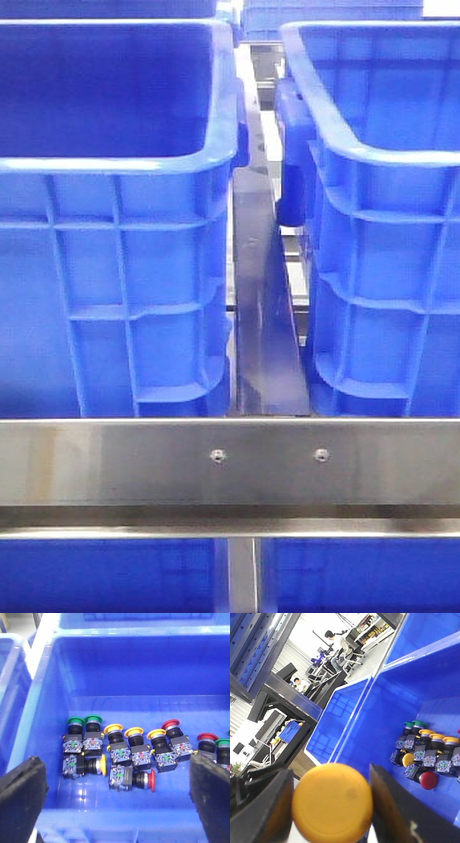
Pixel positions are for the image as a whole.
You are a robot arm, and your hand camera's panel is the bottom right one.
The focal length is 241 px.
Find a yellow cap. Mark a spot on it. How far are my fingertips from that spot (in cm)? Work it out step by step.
Where the fingertips would meet: pixel (333, 785), depth ≈ 11.7 cm
Yellow cap: pixel (333, 807), depth ≈ 10.5 cm
Forward = object depth - fingertip depth = 10.5 - 11.7 = -1.2 cm
Right of the fingertips ≈ 0.0 cm
Down from the fingertips ≈ 0.6 cm
Straight-line distance = sqrt(forward^2 + right^2 + down^2) = sqrt((-1.2)^2 + 0.0^2 + 0.6^2) = 1.3 cm
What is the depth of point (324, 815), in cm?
10.3
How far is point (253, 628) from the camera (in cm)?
64.2
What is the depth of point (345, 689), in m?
0.97
